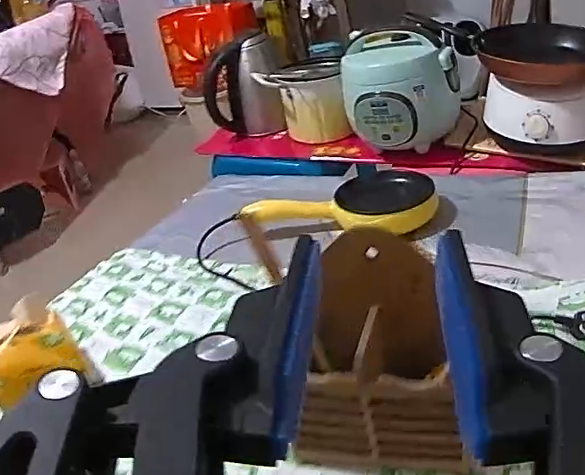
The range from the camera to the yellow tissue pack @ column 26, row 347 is 48.6 cm.
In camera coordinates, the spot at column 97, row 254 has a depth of 174.8 cm.
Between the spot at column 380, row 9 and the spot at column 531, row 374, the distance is 224.7 cm.
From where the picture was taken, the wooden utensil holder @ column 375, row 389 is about 33.9 cm away.
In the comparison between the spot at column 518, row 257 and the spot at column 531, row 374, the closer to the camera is the spot at column 531, row 374.
